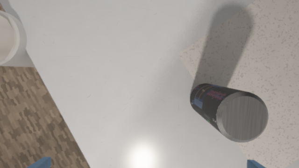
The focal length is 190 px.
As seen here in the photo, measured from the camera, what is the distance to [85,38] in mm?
314

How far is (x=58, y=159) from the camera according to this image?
130.4 centimetres

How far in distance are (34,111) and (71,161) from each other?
0.429 m

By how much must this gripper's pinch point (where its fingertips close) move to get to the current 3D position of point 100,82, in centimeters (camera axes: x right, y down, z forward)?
(-8.3, -4.7, 21.6)

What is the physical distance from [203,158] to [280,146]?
13.5 centimetres

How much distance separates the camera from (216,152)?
0.328 m

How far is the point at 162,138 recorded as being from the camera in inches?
12.83

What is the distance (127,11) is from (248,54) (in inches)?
8.46

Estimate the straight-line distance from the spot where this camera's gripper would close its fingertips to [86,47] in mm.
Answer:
259

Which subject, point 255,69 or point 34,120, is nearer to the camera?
point 255,69

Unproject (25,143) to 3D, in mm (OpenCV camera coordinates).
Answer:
(-861, 415, 1296)

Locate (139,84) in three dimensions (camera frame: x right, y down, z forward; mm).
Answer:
(-16, 0, 319)

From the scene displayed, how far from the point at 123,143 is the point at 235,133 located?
198 millimetres

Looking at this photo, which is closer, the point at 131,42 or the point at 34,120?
the point at 131,42

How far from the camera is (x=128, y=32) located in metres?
0.313

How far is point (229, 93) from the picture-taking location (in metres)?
0.197

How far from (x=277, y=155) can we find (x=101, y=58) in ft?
1.144

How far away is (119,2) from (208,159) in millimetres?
309

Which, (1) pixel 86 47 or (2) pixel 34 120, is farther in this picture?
(2) pixel 34 120

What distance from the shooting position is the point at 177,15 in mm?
311

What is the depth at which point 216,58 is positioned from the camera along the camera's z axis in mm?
316

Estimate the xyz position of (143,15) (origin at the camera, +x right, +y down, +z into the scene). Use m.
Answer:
(-0.010, -0.114, 0.311)

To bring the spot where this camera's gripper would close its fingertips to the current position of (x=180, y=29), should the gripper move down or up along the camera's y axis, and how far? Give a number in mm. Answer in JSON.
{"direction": "up", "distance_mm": 134}

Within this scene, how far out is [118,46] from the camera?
31.5cm

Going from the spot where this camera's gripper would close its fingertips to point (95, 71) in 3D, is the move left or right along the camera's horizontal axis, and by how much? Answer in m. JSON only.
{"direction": "left", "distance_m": 0.090}
